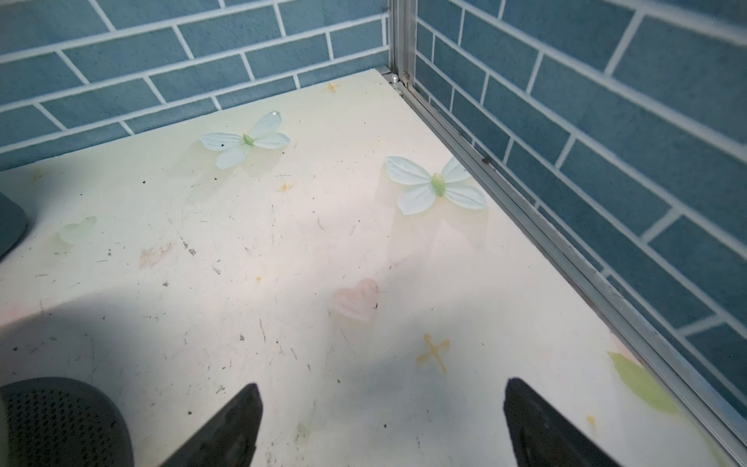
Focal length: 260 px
- sideways offset the grey perforated plastic spool vs gripper
- 20.7 centimeters left.
- Tell me the along-axis distance from the gripper's tips to the grey perforated plastic spool.
- 5.3 centimeters.
